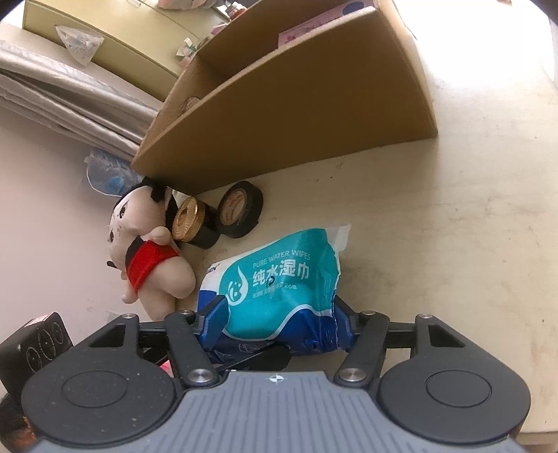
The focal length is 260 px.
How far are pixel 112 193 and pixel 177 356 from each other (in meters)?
1.238

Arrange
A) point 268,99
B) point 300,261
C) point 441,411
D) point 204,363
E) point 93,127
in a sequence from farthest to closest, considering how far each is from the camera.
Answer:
point 93,127
point 268,99
point 300,261
point 204,363
point 441,411

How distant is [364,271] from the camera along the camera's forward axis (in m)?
0.170

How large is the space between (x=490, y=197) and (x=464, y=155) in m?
0.038

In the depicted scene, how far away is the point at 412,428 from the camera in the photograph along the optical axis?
36 mm

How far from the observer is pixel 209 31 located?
1.091 meters

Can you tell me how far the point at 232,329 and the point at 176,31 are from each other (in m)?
1.471

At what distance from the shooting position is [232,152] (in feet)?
0.822

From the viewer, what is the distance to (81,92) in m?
0.713

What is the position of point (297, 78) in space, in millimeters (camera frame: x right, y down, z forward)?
(13, -101, 147)

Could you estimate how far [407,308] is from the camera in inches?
5.56

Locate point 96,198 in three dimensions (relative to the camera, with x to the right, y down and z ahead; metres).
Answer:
(-0.910, -0.189, 1.075)

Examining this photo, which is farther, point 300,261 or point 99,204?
point 99,204

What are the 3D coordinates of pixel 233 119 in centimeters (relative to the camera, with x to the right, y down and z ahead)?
(-3.7, -9.6, 19.9)

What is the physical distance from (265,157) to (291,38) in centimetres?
22.9

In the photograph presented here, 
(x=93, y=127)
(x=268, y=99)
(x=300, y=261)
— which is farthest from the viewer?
(x=93, y=127)

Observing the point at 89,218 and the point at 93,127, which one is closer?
the point at 93,127

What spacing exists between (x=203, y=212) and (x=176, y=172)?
0.077 metres

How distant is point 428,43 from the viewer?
188 mm

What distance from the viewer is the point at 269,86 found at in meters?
0.158

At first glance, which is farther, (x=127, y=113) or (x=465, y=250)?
(x=127, y=113)

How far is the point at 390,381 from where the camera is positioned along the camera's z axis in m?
0.051

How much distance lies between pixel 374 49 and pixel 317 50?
0.107ft
